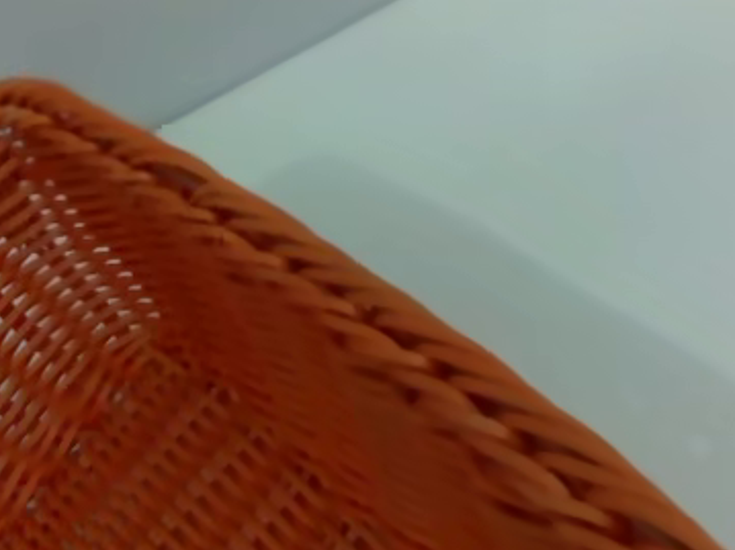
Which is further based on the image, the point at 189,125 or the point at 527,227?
the point at 189,125

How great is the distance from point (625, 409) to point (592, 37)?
0.419 ft

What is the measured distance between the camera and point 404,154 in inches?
15.67

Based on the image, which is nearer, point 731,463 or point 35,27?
point 731,463

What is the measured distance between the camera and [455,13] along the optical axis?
1.367ft

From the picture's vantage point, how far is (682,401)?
0.968 feet

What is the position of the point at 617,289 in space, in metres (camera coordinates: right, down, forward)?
(0.065, 0.004, 0.323)

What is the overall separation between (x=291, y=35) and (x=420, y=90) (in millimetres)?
61

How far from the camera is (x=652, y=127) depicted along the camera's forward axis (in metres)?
0.35

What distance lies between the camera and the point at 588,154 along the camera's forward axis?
0.35m

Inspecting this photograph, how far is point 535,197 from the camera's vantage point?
14.06 inches

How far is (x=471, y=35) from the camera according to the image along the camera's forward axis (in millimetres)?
407

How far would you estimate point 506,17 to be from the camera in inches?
15.84

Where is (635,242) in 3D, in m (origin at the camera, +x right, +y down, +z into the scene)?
(0.071, -0.009, 0.328)

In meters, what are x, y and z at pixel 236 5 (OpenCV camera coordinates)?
(-0.044, -0.091, 0.429)

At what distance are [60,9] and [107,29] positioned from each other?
0.055 ft

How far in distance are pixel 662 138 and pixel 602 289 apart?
48mm

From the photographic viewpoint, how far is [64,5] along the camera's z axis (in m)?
0.42

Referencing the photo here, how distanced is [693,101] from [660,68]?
18mm

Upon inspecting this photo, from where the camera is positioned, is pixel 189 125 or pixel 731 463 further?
pixel 189 125

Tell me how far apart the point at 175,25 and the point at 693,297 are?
0.698ft
